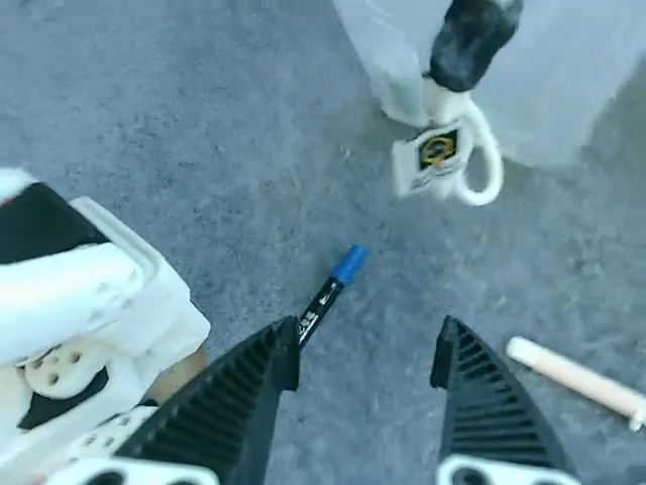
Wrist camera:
**Find the distance between the spot at pixel (138,440) and the blue pen at (328,292).
Options: 13.8 inches | 3.3 inches | 6.7 inches | 28.3 inches**
6.7 inches

**how far the spot at pixel (477,398) from the spot at pixel (604,132)
Options: 16.5 inches | 24.0 inches | 11.4 inches**
11.4 inches

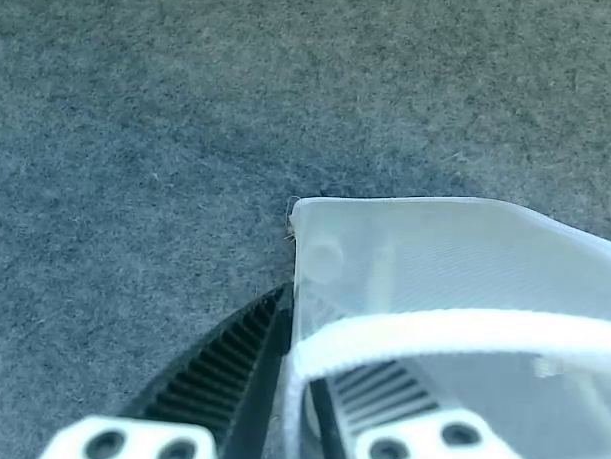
**Find the distance between the spot at pixel (51,328) and the spot at pixel (376,367).
Options: 9.3 inches | 5.3 inches**
9.3 inches

**how far the spot at pixel (178,262) from the spot at pixel (263,62)
Options: 3.5 inches | 5.7 inches**
5.7 inches

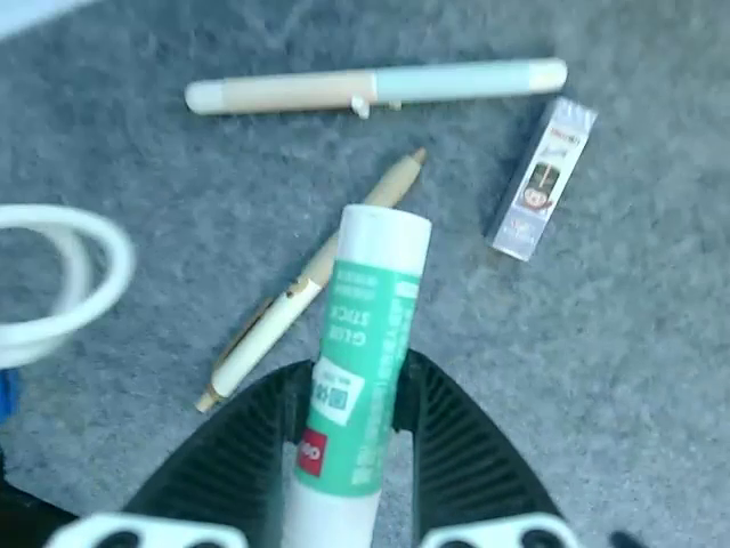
**Find the distance between the beige pen at (307,285) and the spot at pixel (699,155).
Options: 6.6 inches | 2.0 inches | 12.1 inches | 3.6 inches**
6.6 inches

**how far the small box at (543,177) from the spot at pixel (382,375)
Options: 2.2 inches | 4.6 inches | 9.5 inches | 1.1 inches**
4.6 inches

